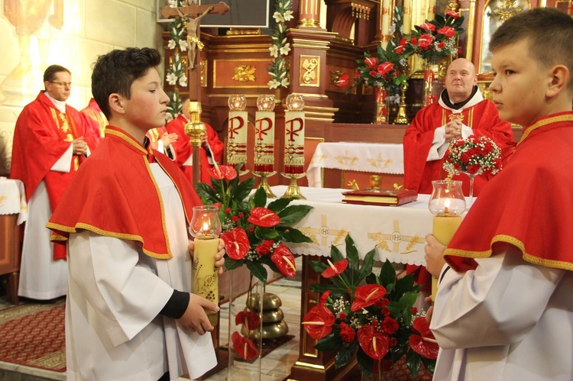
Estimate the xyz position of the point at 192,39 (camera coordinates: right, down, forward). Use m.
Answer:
(-0.53, -0.86, 3.32)

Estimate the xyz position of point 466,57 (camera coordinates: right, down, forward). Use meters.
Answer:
(2.02, -1.50, 6.54)

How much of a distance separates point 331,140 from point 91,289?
493 cm

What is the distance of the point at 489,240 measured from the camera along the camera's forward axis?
1.30 m

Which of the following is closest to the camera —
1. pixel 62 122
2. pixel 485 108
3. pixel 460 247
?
pixel 460 247

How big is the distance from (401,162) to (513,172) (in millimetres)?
4228

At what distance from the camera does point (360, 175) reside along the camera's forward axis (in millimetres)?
5719

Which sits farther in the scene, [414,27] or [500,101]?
[414,27]

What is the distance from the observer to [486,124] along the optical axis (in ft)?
13.1

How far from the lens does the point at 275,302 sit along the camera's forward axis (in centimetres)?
385

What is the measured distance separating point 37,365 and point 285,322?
1586 mm

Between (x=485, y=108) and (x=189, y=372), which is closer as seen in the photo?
(x=189, y=372)

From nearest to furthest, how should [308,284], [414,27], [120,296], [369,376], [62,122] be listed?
[120,296]
[369,376]
[308,284]
[62,122]
[414,27]

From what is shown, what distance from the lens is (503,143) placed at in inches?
151

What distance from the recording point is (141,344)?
180cm

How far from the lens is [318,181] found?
231 inches

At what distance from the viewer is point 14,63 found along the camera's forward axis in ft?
18.2

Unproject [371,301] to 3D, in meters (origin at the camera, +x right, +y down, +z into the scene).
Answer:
(0.35, 0.46, 2.40)

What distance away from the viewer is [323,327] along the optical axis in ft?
8.42

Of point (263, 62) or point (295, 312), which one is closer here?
point (295, 312)

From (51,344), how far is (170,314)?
244cm

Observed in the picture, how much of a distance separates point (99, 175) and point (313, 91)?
5.01 metres

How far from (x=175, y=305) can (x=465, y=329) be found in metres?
0.88
